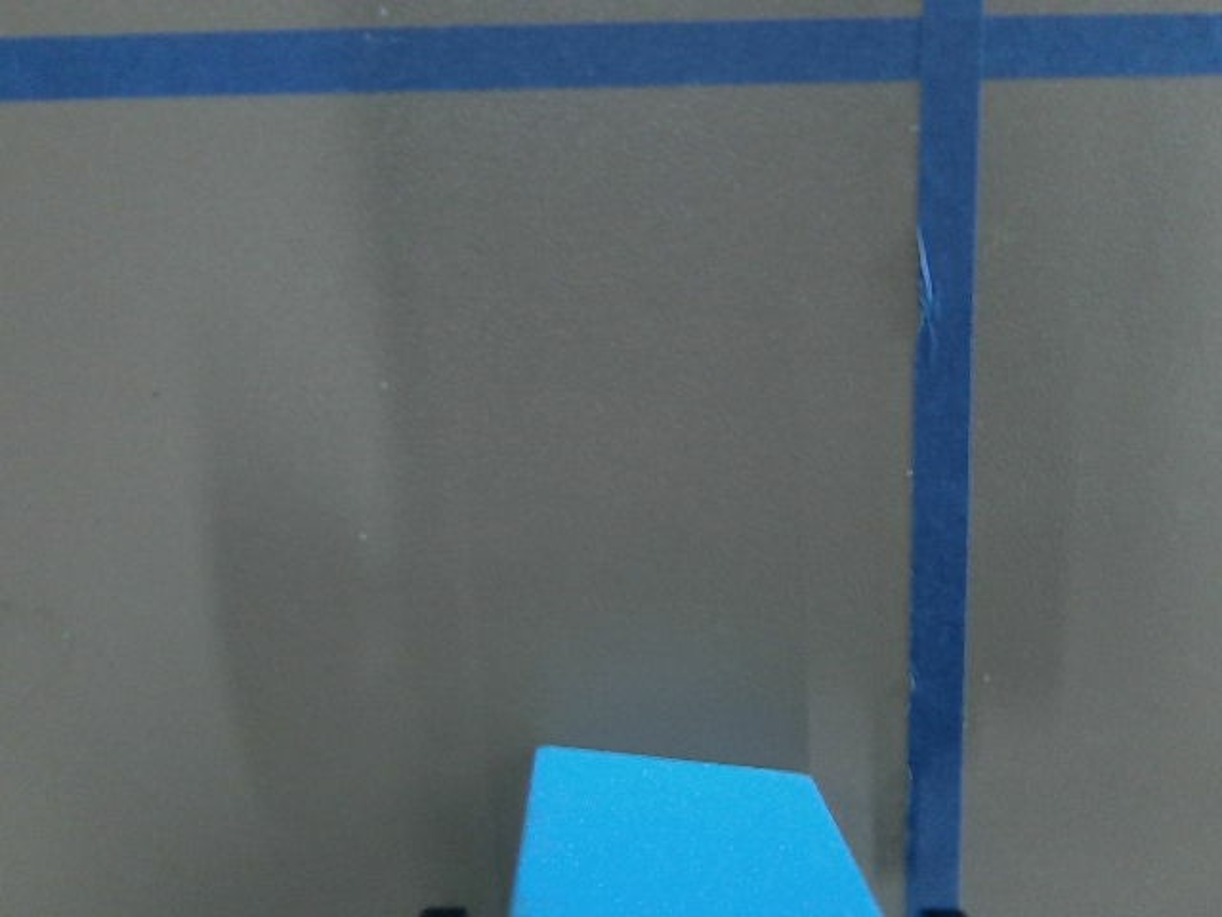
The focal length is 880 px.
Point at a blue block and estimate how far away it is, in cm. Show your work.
Position in the image: (631, 835)
Endpoints: (524, 831), (839, 831)
Size in the image = 839 - 524 = 315 px
Real size ≈ 5.0 cm
Depth = focal length × real size / size in the image = 880 × 5.0 / 315 = 14.0 cm
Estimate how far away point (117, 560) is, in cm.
15.5
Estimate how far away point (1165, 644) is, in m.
0.161
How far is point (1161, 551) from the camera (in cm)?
15.9
